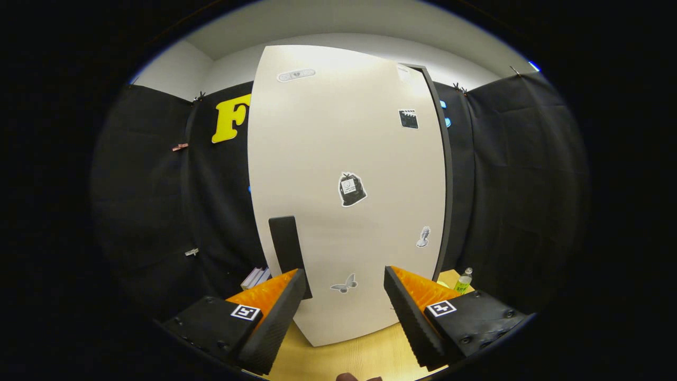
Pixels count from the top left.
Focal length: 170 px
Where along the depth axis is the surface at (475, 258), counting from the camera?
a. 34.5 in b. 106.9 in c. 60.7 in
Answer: a
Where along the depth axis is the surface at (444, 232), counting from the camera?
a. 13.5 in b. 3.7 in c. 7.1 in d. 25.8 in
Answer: a
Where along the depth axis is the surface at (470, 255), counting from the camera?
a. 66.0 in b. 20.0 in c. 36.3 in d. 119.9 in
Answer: c
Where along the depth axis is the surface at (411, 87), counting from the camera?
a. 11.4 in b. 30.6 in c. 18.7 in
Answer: a
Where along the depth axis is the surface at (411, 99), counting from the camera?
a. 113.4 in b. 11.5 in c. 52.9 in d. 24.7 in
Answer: b
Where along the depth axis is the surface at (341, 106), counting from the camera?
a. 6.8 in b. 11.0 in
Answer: b
